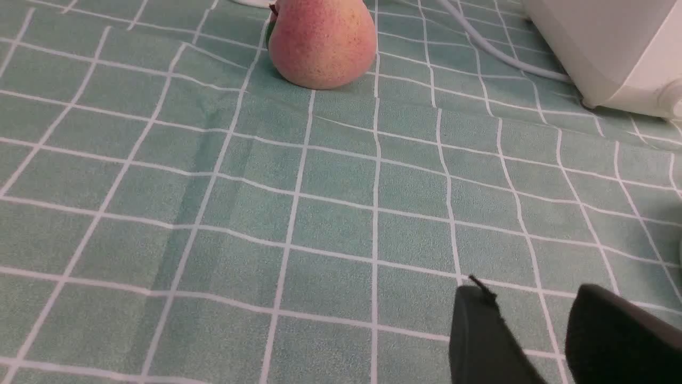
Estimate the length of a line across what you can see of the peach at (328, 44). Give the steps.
Actual span: about 7.2 cm
Endpoints: (268, 44), (375, 44)
Span in pixels = 375 - 268 = 107 px
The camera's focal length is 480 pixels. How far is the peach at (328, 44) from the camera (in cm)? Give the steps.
Depth = focal length * actual span / span in pixels = 480 * 7.2 / 107 = 32.3 cm
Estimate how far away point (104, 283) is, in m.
0.201
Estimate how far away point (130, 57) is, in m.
0.309
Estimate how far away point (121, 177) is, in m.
0.242
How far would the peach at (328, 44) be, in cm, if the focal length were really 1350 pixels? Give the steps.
Depth = focal length * actual span / span in pixels = 1350 * 7.2 / 107 = 90.8 cm
